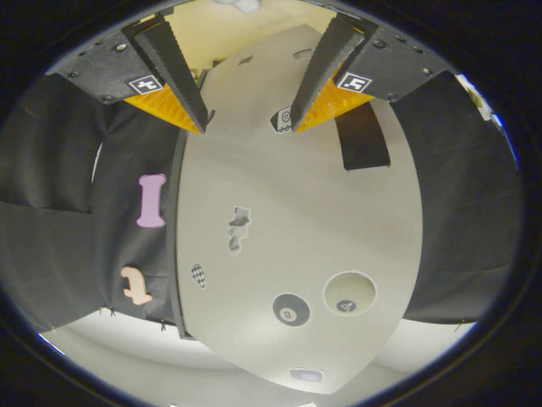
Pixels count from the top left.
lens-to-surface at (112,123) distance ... 73 cm
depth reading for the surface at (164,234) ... 80 cm
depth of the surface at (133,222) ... 76 cm
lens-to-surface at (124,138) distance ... 76 cm
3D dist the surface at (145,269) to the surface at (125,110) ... 119 cm
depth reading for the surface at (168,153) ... 83 cm
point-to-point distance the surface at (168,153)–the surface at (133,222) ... 47 cm
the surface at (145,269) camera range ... 75 cm
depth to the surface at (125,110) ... 75 cm
